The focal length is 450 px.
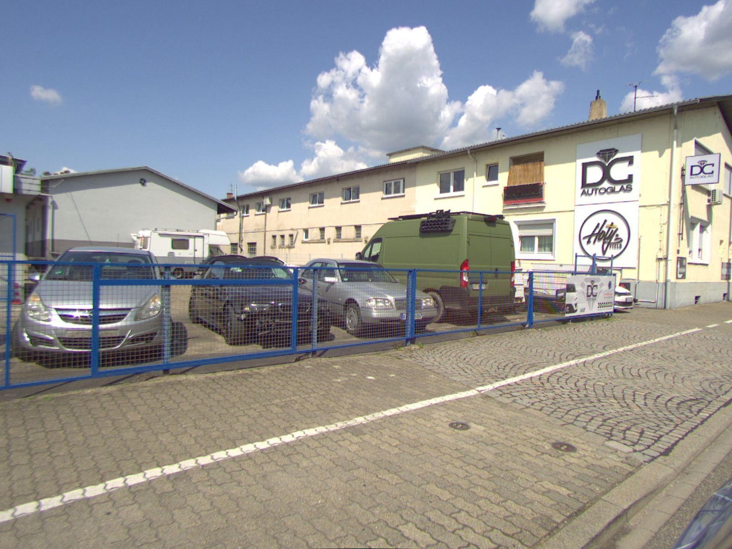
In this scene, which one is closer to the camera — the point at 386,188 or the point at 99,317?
the point at 99,317

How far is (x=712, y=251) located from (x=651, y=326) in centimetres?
1143

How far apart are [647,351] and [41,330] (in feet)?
30.0

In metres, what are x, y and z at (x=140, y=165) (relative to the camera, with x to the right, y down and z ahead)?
(-15.36, -7.14, 30.78)

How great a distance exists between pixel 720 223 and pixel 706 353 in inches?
644

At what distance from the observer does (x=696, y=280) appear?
711 inches

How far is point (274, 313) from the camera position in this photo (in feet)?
23.1

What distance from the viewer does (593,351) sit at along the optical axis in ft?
25.2

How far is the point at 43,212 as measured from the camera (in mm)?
31529

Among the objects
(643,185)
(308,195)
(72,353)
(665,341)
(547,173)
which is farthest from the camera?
(308,195)

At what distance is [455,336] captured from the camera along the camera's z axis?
8.90 meters

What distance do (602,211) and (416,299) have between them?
566 inches

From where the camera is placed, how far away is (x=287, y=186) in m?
36.2

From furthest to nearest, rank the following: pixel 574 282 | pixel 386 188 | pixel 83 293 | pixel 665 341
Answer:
1. pixel 386 188
2. pixel 574 282
3. pixel 665 341
4. pixel 83 293

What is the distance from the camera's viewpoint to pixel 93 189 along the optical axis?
96.6ft

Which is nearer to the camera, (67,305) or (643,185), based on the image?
(67,305)

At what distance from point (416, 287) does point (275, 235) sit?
31.2 m

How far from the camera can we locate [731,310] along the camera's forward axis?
1621cm

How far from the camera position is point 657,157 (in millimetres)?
17205

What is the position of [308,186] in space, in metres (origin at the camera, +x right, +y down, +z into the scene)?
(-4.52, -6.55, 35.26)

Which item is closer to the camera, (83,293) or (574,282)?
(83,293)

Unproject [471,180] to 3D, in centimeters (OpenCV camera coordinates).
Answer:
(548, -468, 2364)

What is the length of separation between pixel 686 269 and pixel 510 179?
26.5 ft
